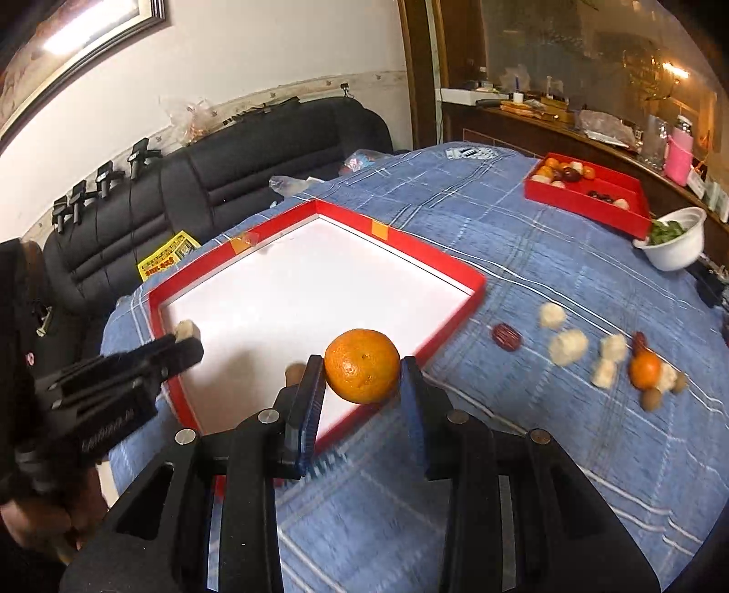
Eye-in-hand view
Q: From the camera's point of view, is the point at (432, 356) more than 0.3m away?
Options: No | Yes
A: No
